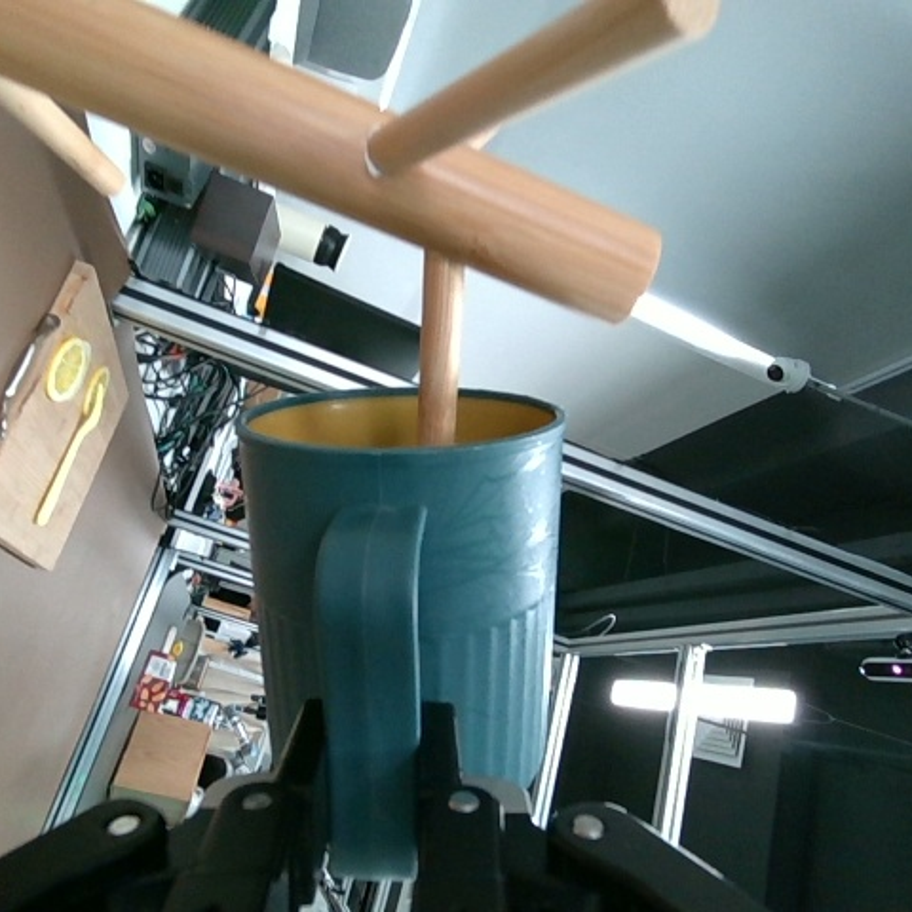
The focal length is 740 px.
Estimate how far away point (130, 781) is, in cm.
298.1
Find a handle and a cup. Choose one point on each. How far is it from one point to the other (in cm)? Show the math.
Handle: at (373, 542), depth ~ 12.5 cm
Cup: at (407, 555), depth ~ 12.4 cm
Difference in the image plane ~ 0.6 cm
Depth difference = 12.5 - 12.4 = 0.1 cm
Total distance = sqrt(difference in the image plane**2 + depth difference**2) = sqrt(0.6**2 + 0.1**2) = 0.6 cm
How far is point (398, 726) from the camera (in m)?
0.13
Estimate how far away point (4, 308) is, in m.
0.54
